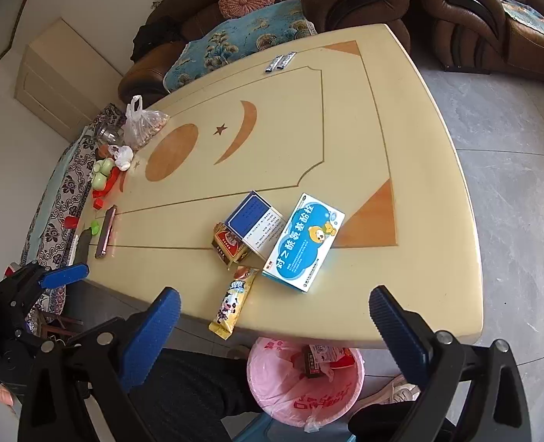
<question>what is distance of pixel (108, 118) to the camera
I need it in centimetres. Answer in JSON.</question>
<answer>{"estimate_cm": 159.4}</answer>
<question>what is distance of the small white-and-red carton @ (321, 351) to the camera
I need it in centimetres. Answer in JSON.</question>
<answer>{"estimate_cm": 57.4}</answer>
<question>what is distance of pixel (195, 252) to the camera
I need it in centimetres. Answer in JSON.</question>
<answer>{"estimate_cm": 40.8}</answer>
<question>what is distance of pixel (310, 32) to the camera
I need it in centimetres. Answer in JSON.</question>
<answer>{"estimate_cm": 80.8}</answer>
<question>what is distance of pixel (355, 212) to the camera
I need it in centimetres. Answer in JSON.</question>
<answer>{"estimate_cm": 30.9}</answer>
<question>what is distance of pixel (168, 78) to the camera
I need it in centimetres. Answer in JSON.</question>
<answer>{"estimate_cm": 119.5}</answer>
